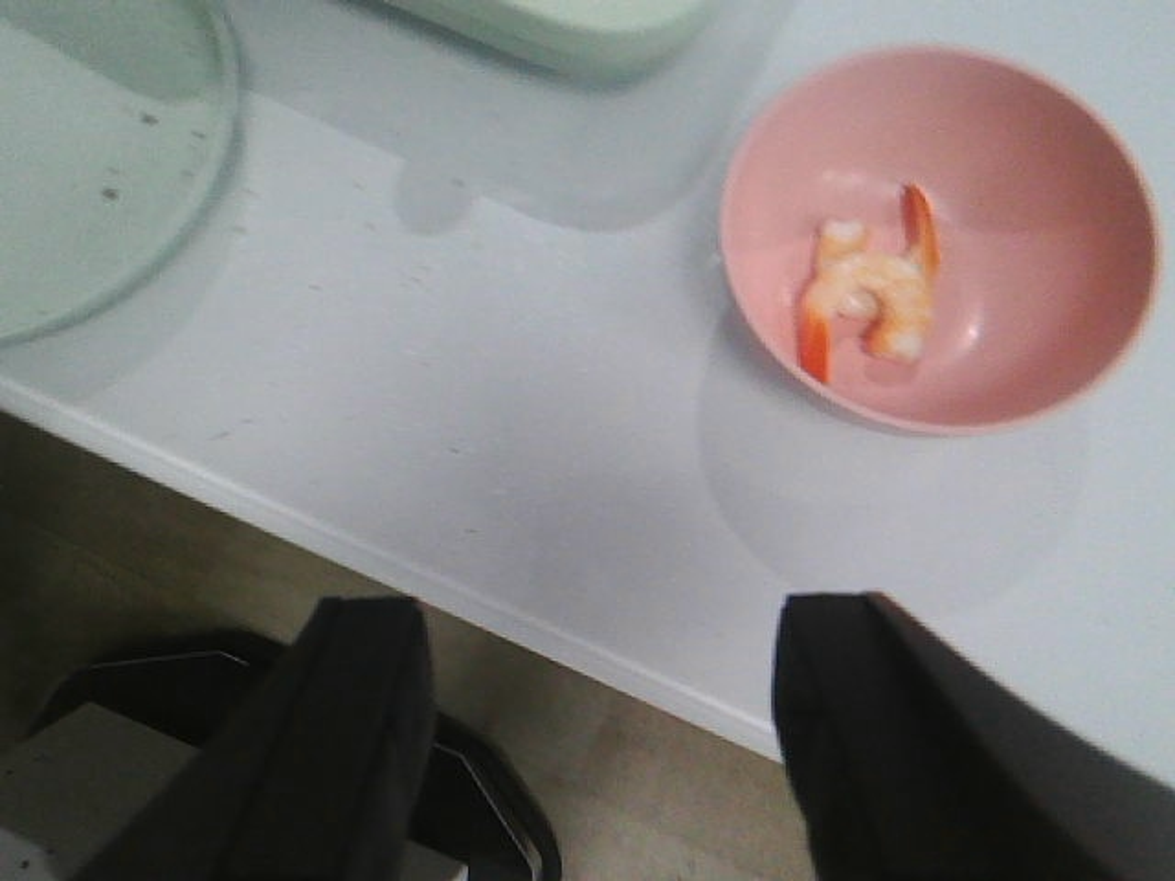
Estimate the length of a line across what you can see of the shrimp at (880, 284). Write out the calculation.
Actual size: about 4.1 cm
Edge pixels: (816, 276), (932, 292)
Size in the image = sqrt((932 - 816)^2 + (292 - 276)^2) = 117 px
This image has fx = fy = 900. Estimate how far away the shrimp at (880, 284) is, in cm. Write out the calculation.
Depth = focal length * actual size / size in the image = 900 * 4.1 / 117 = 31.5 cm
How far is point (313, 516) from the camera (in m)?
0.31
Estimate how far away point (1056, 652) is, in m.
0.30
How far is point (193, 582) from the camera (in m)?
1.10
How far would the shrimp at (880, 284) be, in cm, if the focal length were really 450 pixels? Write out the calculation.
Depth = focal length * actual size / size in the image = 450 * 4.1 / 117 = 15.8 cm
